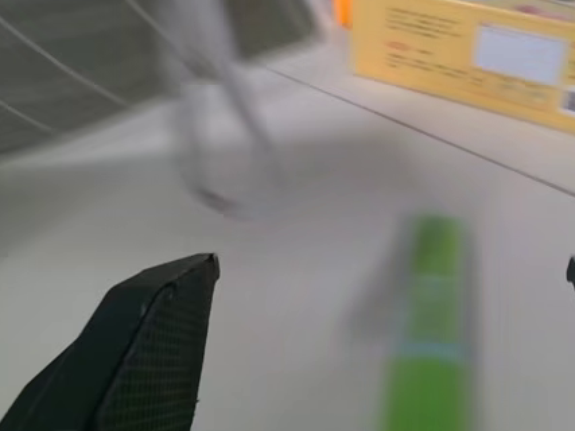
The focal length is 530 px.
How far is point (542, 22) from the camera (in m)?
0.274
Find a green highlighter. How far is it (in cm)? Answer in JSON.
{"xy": [426, 420], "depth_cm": 15.8}
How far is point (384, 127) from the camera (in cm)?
30.7
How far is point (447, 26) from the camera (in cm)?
30.1
